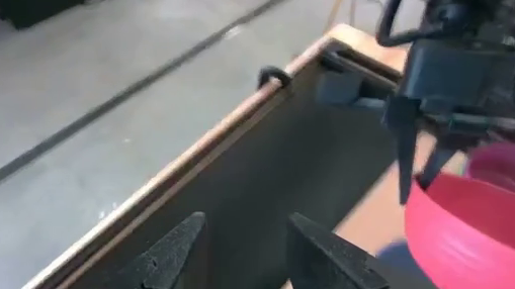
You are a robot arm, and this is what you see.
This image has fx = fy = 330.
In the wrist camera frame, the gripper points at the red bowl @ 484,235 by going down.
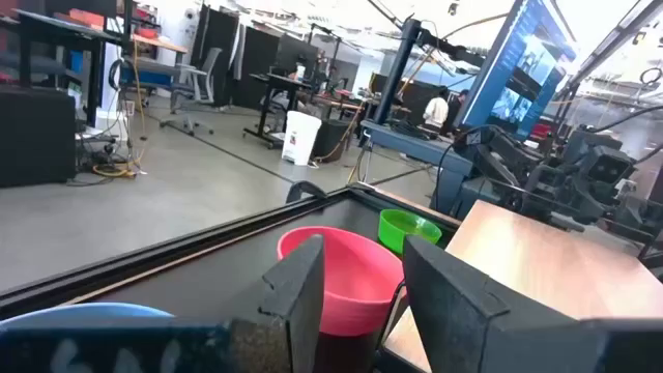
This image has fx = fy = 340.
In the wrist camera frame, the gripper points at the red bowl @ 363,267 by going down.
